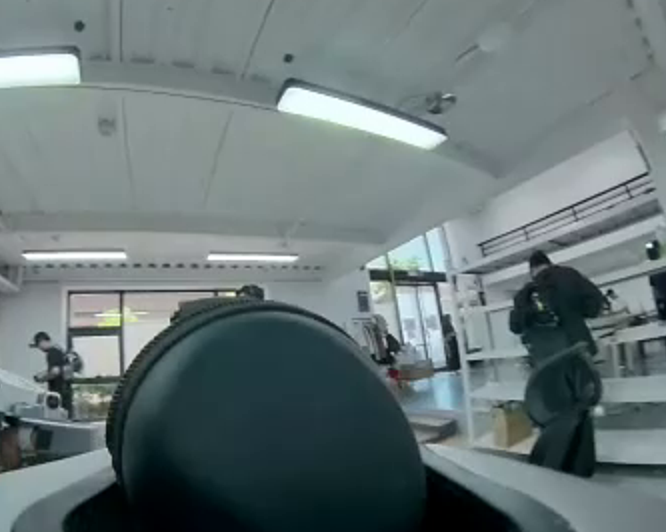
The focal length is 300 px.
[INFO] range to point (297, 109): 159 cm
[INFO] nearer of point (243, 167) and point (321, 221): point (243, 167)
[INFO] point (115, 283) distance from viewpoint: 423 cm
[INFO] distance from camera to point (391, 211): 398 cm
